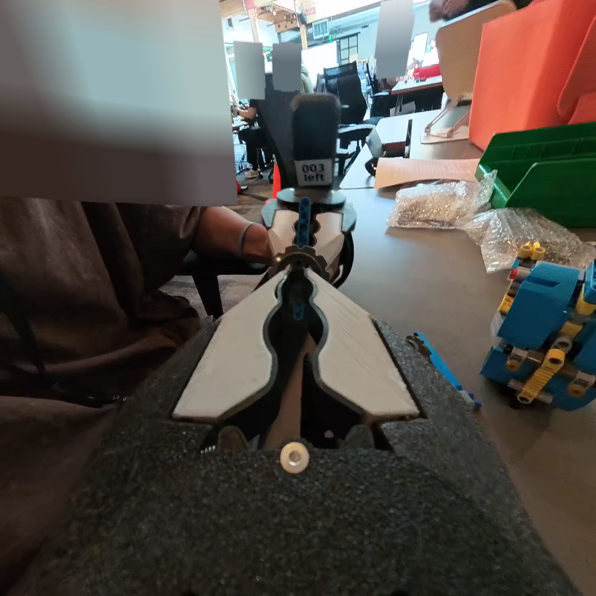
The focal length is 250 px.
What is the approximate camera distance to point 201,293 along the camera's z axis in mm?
559

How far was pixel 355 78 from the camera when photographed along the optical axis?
274.5cm

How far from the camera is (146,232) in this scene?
1.200 ft

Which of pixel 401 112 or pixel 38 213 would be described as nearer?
pixel 38 213

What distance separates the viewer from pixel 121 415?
2.50 inches

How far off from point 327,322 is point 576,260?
0.373 m

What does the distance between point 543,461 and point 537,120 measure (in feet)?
2.029

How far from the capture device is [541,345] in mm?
171

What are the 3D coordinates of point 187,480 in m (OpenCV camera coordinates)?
(-0.021, 0.035, 0.048)

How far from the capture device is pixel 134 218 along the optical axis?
347 mm

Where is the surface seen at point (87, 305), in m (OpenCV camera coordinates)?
(-0.230, 0.008, 0.273)

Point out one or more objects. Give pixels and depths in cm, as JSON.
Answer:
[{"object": "gear", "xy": [303, 255], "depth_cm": 15.6}, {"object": "green bin", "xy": [548, 174], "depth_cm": 34.2}, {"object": "blue beam", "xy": [303, 222], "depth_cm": 17.1}]

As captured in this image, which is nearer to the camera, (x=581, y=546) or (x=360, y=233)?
(x=581, y=546)

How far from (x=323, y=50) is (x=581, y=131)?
6.049 meters

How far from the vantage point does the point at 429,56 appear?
349.3 cm

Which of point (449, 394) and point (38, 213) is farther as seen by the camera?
point (38, 213)

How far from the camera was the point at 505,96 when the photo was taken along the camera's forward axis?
1.868 ft

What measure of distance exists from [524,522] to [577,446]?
0.742 ft
